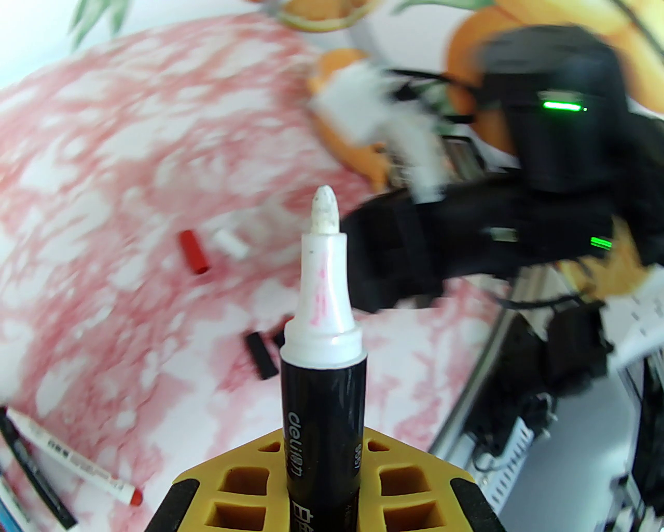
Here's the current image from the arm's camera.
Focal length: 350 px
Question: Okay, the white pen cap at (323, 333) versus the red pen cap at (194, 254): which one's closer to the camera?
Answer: white pen cap

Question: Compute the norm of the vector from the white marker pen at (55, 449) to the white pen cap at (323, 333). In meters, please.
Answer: 0.246

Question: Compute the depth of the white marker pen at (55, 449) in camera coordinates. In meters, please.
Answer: 0.160

